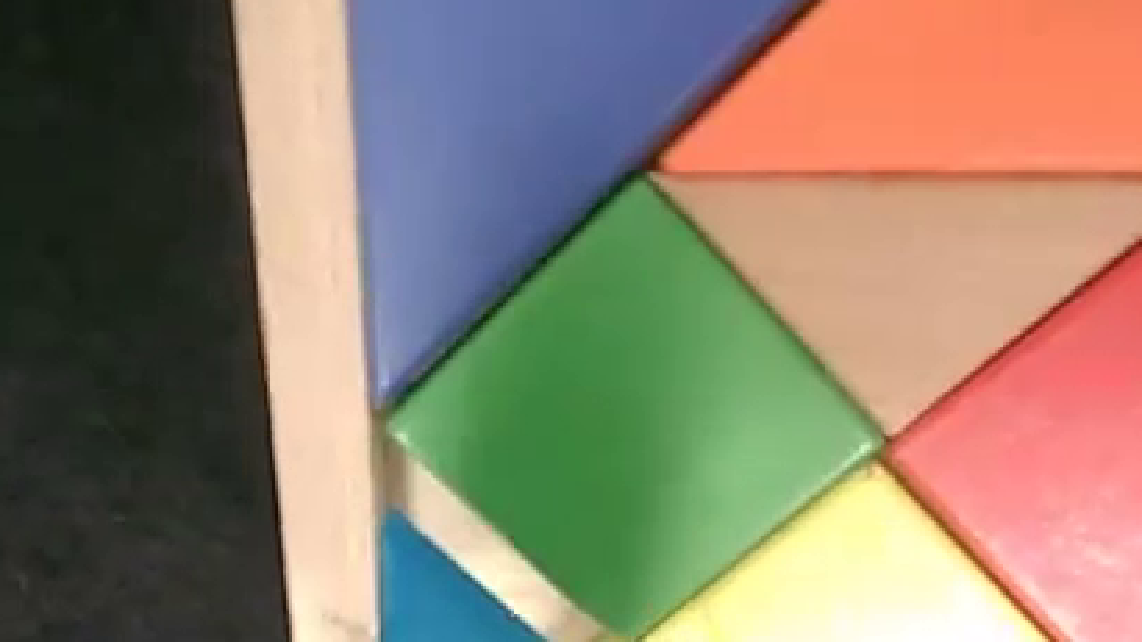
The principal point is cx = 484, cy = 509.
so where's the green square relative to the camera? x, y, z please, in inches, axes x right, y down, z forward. (0.6, -0.4, 4.9)
